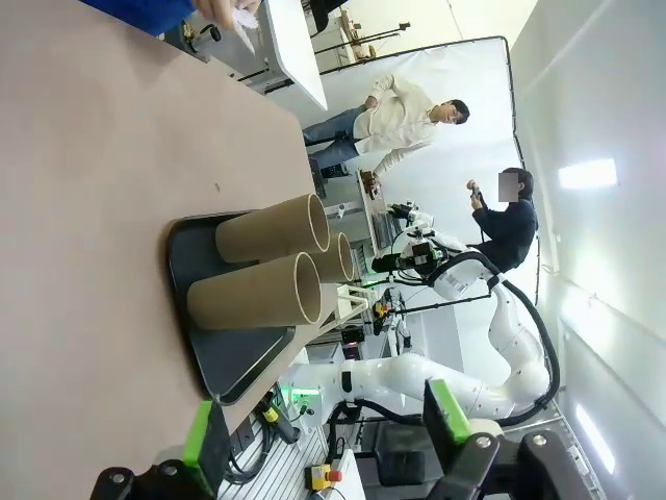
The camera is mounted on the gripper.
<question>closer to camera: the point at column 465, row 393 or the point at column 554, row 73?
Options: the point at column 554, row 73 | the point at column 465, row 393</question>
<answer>the point at column 465, row 393</answer>
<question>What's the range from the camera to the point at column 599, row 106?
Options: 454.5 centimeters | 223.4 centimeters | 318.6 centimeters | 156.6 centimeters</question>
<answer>223.4 centimeters</answer>
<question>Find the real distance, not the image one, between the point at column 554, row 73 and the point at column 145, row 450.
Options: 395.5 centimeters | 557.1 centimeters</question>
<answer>395.5 centimeters</answer>
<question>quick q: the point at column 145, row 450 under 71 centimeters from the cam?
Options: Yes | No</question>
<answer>Yes</answer>
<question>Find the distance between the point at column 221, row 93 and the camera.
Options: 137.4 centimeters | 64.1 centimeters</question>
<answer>64.1 centimeters</answer>
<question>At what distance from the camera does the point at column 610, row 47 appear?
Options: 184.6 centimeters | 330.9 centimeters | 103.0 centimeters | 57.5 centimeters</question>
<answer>184.6 centimeters</answer>
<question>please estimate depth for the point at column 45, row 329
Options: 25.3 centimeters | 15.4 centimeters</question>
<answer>25.3 centimeters</answer>
